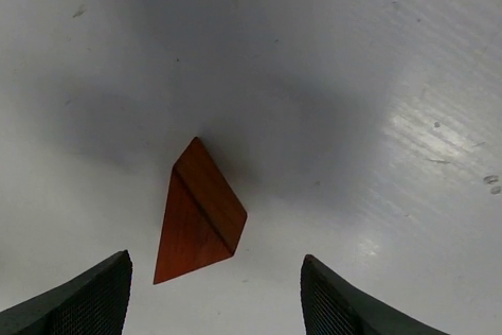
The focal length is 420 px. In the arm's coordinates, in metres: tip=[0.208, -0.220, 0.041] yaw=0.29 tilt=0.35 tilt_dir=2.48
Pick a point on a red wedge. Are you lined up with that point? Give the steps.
Red wedge: at (200, 214)
Spot straight below the gripper: (220, 246)
Error right in the picture ≈ -0.007 m
Error up in the picture ≈ 0.014 m
Picture right, in the arm's axes = (cos(yaw), sin(yaw)) = (cos(0.29), sin(0.29)) = (0.958, 0.286)
Picture up, in the arm's axes = (-sin(yaw), cos(yaw)) = (-0.286, 0.958)
Move = error right × picture right + error up × picture up = -0.007 × (0.958, 0.286) + 0.014 × (-0.286, 0.958) = (-0.011, 0.011) m
Goal = tip + move = (0.208, -0.220) + (-0.011, 0.011) = (0.197, -0.209) m
Length of the move = √((-0.011)² + 0.011²) = 0.016 m
Lined up (within 0.02 m)? 0.016 < 0.02, so yes
